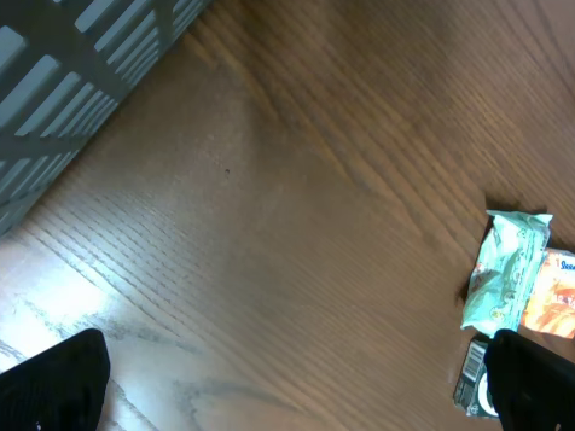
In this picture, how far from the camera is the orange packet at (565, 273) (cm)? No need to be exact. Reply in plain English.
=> The camera sees the orange packet at (565, 273) at a depth of 35 cm.
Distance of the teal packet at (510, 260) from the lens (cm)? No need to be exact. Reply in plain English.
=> In camera coordinates, the teal packet at (510, 260) has a depth of 33 cm.
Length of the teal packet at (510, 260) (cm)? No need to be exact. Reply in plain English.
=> In the real world, the longest dimension of the teal packet at (510, 260) is about 11 cm.
